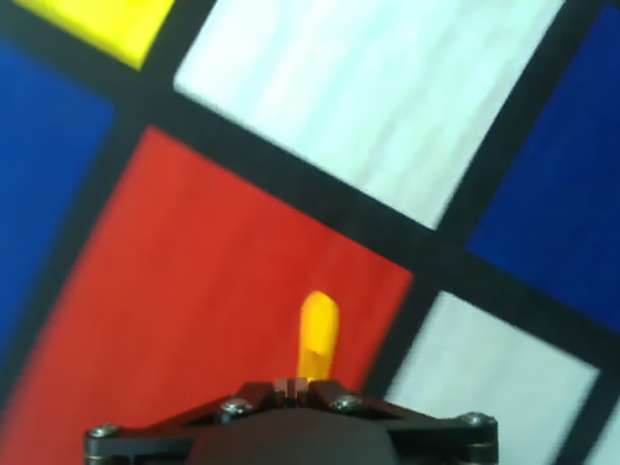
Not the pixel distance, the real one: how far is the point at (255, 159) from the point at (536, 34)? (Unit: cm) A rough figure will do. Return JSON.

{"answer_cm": 17}

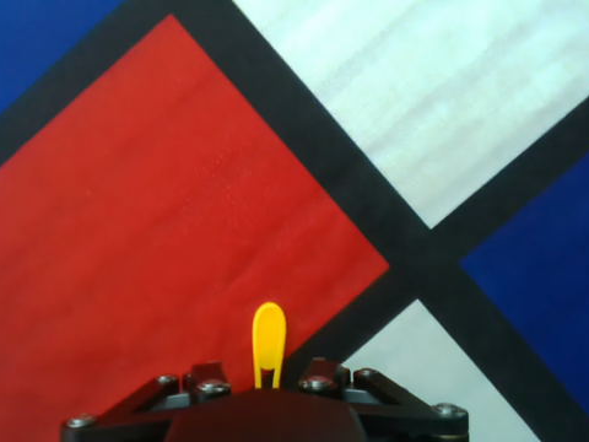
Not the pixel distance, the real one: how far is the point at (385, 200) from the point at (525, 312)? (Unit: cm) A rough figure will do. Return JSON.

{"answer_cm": 9}

